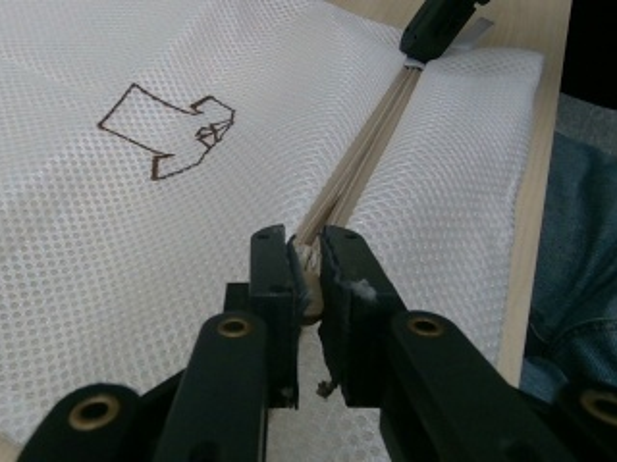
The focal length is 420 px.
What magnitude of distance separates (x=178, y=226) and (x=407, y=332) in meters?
0.133

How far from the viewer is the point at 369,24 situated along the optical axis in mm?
289

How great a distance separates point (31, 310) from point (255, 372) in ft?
0.426

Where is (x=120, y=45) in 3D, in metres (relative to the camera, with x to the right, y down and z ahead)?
(-0.109, -0.108, 0.232)

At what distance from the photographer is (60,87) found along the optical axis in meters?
0.206

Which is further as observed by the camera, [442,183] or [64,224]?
[442,183]

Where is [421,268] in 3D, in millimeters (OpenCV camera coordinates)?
(48, 16, 184)

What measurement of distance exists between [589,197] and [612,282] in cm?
6.2

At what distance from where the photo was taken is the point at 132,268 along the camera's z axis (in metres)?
0.165

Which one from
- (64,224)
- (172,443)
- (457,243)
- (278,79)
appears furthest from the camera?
(278,79)

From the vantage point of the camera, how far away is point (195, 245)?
0.579 feet

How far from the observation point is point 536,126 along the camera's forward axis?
27.0cm

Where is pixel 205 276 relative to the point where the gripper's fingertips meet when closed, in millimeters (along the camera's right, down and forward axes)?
(-42, 11, 55)

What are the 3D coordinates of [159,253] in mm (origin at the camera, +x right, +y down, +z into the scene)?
(-63, 9, 171)

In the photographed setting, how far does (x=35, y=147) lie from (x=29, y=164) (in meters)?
0.011

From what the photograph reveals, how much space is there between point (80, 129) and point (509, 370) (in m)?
0.222

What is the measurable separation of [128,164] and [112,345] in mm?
87

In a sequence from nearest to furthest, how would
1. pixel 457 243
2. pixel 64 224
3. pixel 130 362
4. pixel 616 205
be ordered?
pixel 130 362, pixel 64 224, pixel 457 243, pixel 616 205

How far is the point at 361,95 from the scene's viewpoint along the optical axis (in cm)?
24.8

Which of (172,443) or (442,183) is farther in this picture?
(442,183)

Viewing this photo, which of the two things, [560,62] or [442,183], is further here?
[560,62]

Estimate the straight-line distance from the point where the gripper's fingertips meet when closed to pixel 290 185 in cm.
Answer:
9.4

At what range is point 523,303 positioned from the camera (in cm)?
19.9

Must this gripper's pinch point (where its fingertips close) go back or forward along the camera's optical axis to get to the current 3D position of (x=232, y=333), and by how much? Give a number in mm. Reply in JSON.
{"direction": "back", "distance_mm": 45}

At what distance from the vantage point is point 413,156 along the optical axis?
0.214 m

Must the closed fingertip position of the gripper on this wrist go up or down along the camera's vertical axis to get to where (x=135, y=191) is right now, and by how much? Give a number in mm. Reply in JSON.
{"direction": "up", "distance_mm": 26}

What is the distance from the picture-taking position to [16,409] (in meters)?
0.130
